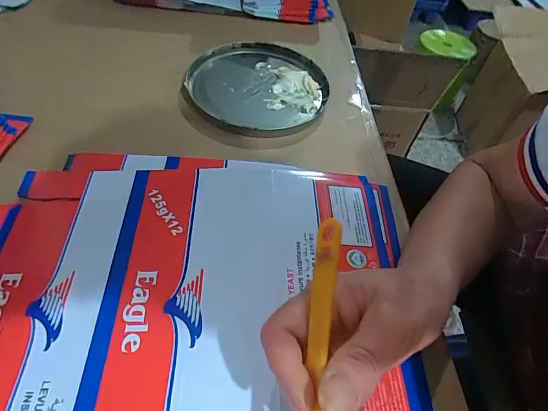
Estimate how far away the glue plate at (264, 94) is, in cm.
43.7
